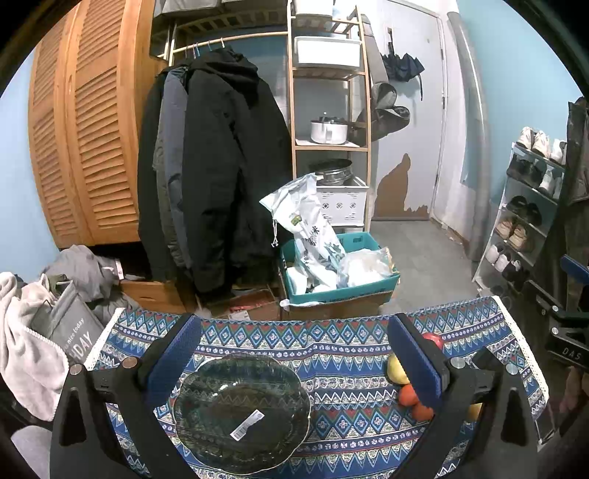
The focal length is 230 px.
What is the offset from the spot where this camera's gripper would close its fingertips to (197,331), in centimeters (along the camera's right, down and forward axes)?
(-4.8, 0.7, -3.0)

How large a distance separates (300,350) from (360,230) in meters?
0.599

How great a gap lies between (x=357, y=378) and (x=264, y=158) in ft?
2.074

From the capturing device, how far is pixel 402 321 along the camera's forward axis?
9.3 cm

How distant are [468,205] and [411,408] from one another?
66.56 inches

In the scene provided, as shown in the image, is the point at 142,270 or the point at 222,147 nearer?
the point at 222,147

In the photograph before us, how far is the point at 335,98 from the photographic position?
0.898m

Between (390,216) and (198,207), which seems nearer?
(198,207)

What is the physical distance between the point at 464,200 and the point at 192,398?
199.7 centimetres

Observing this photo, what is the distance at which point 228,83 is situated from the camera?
530 millimetres

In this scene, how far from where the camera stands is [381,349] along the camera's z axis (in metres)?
0.434

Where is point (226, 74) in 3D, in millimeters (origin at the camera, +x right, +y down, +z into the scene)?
(-200, -521, 508)

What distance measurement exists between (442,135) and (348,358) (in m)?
1.886

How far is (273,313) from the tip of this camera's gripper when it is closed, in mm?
719

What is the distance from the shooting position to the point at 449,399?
0.047m

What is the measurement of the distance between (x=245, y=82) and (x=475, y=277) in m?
1.568

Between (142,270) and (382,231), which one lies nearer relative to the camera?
(142,270)

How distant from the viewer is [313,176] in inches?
27.19

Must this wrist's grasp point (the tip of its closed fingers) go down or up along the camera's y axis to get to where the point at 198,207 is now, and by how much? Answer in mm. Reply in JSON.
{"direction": "up", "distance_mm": 142}

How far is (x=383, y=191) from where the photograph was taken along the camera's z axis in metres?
1.670

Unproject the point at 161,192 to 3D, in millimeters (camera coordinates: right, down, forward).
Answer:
(-375, -159, 555)

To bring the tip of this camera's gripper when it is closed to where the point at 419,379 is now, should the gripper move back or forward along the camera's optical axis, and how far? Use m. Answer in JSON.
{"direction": "back", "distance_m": 0.063}

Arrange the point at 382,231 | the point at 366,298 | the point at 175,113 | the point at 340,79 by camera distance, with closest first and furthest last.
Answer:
the point at 175,113 < the point at 366,298 < the point at 340,79 < the point at 382,231

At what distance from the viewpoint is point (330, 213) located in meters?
0.852

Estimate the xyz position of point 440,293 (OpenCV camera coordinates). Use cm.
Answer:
(82.4, 25.2, 104.9)

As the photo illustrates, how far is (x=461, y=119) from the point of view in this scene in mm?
1160

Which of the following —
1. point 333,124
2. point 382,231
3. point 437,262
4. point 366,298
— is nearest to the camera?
point 366,298
